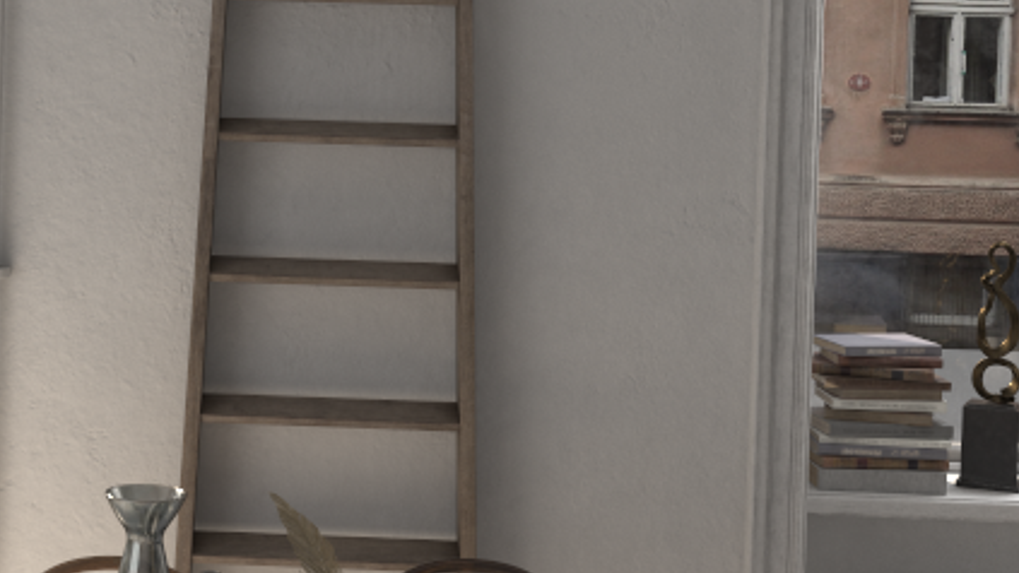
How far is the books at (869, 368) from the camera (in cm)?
425.9
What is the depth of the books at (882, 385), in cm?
425.9
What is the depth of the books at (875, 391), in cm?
425.8
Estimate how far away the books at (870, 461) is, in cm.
424.9
